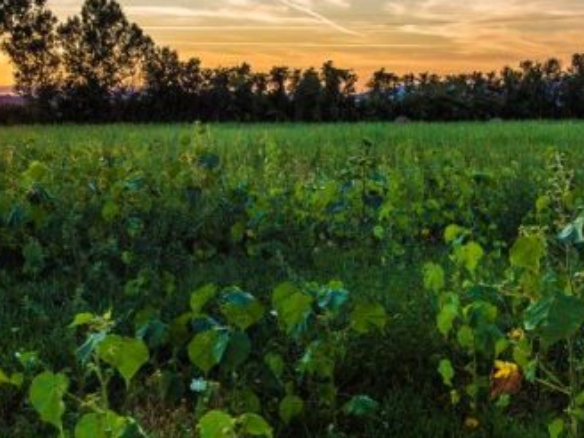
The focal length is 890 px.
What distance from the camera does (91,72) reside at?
181 feet

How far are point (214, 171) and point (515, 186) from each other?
321 cm

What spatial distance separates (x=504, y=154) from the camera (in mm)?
15214

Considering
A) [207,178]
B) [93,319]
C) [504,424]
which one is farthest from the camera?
[207,178]

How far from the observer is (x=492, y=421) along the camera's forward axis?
3.68 m

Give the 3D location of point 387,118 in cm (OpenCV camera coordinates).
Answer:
(462, -490, 4322)

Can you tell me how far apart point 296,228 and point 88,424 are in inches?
192

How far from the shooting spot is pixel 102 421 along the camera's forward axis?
7.73ft

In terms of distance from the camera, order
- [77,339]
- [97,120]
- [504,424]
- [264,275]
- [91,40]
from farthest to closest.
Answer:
[91,40] → [97,120] → [264,275] → [77,339] → [504,424]

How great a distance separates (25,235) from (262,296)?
1.85m

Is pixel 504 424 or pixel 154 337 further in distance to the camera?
pixel 504 424

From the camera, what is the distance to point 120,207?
684 centimetres

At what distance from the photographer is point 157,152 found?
14.1 metres

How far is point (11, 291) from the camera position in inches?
223

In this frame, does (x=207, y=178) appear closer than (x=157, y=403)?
No

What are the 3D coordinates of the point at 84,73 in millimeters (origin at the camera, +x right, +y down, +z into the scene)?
(-13055, -9124, 55297)

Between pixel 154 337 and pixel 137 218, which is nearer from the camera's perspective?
pixel 154 337

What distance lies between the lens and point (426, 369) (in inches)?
167

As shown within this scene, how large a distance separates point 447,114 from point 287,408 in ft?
136

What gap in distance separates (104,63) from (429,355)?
53.7 meters

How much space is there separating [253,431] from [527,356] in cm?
153

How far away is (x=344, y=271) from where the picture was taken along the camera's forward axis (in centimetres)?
605

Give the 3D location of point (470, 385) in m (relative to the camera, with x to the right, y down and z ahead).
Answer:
(0.75, 0.70, 3.81)
